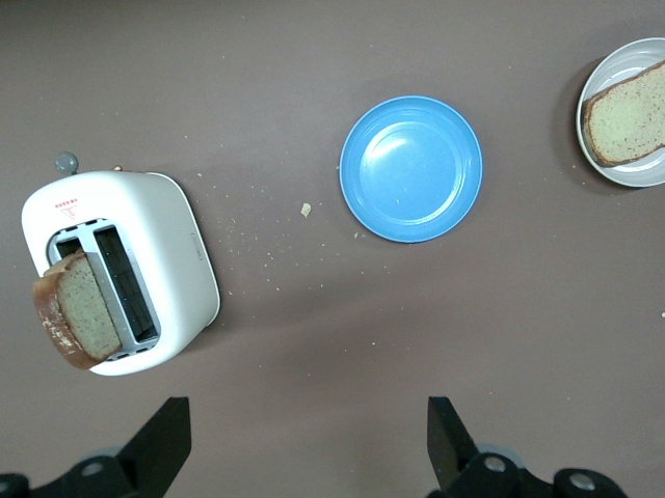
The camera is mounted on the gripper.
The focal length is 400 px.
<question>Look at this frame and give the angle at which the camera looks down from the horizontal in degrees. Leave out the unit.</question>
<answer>82</answer>
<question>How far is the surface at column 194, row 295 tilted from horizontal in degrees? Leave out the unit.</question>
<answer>90</answer>
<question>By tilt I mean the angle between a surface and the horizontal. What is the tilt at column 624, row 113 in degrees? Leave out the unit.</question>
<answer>1</answer>
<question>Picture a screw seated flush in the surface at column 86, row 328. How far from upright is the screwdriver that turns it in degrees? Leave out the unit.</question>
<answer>85</answer>
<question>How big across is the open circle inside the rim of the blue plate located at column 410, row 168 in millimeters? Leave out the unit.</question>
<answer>184</answer>
